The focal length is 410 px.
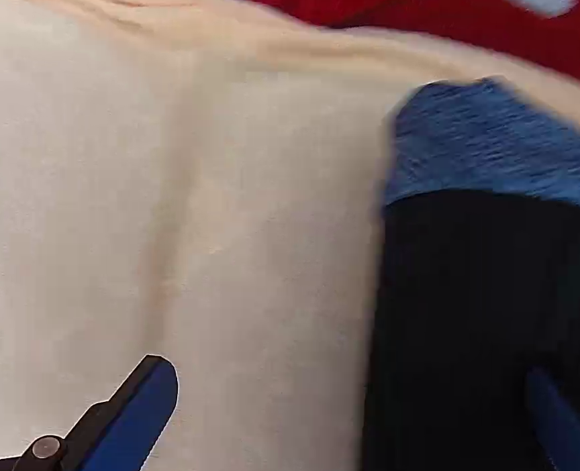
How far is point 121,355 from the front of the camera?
0.157 meters

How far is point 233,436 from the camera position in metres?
0.153

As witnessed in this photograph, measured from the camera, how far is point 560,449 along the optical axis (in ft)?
0.236

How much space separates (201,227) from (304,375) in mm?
72

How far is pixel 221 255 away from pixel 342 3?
0.116 meters

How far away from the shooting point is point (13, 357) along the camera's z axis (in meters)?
0.147

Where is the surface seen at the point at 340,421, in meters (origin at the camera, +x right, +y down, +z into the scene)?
(0.019, 0.075, 0.154)

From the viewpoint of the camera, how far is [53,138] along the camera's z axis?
16.3 centimetres

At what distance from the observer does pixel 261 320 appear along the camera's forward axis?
16.2 centimetres

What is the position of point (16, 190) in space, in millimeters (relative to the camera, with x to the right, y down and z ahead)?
(-124, -20, 156)

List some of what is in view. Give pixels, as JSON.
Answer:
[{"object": "blue waistband", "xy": [564, 158]}]

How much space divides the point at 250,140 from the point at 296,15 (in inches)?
2.36

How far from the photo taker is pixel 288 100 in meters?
0.173

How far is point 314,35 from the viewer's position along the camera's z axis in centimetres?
16.8

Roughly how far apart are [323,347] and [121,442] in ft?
0.314
